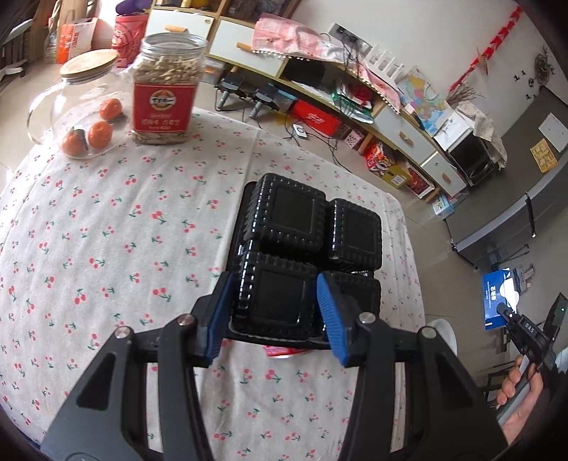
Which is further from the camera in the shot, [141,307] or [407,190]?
[407,190]

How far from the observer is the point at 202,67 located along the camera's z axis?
0.208m

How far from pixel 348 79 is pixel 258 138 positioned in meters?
0.941

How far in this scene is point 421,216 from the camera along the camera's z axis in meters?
1.234

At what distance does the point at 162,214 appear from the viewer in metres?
0.220

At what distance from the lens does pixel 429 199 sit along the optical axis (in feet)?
4.524

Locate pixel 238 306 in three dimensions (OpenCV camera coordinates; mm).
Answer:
(-17, 39, 96)

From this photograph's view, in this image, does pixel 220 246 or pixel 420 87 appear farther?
pixel 420 87

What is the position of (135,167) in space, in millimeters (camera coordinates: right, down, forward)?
(-177, -70, 229)

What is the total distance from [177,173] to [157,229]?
0.082m

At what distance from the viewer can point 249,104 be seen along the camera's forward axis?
986 mm

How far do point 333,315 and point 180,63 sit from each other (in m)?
0.278

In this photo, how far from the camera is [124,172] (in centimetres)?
21.9

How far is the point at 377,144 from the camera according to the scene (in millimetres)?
1124

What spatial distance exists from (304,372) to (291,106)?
1.159m

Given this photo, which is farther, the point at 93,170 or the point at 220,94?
the point at 220,94

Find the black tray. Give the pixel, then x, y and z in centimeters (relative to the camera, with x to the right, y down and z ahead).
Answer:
(309,227), at (1.9, 0.3, 12.2)

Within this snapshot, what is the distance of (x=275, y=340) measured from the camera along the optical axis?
10.0 centimetres
